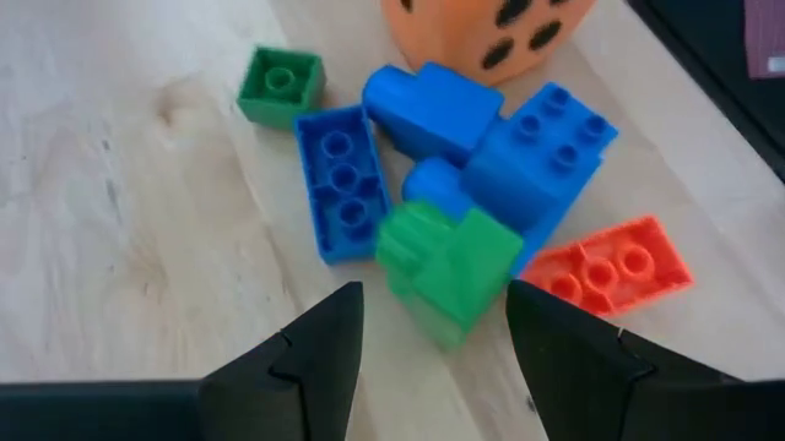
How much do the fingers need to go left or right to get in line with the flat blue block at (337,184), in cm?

Just about 3.5 cm left.

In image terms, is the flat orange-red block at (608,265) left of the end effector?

Nope

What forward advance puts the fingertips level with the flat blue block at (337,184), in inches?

Something like 2.7 in.

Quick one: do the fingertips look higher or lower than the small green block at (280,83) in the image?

The fingertips are lower in the image.

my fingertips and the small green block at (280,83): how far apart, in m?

It's 0.131 m.

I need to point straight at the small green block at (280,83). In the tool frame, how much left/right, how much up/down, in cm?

Shift 6.5 cm left and 5.4 cm up.

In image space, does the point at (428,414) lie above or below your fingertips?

The point at (428,414) appears below the fingertips in the image.

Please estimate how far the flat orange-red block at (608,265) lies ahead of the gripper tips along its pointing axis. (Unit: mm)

39 mm.

